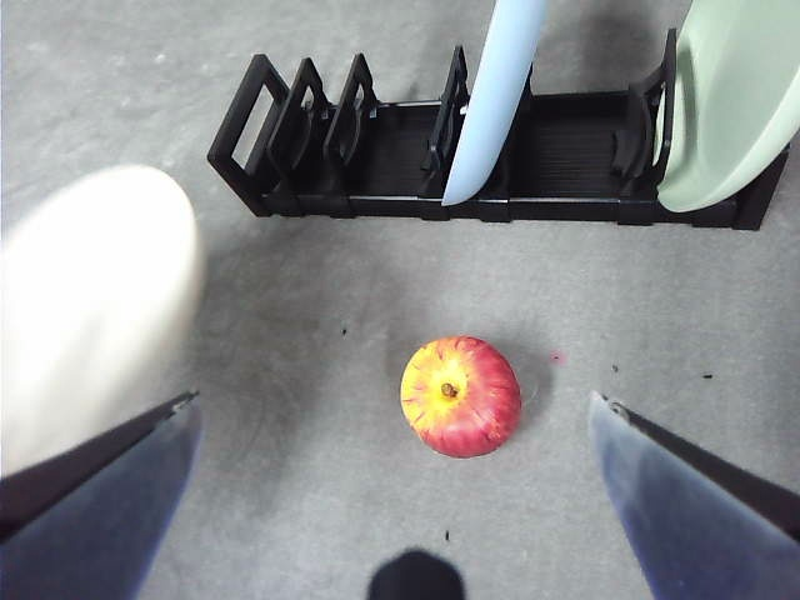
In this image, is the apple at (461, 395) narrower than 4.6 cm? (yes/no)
No.
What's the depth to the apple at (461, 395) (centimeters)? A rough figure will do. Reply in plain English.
From the viewpoint of this photo, the apple at (461, 395) is 32 cm away.
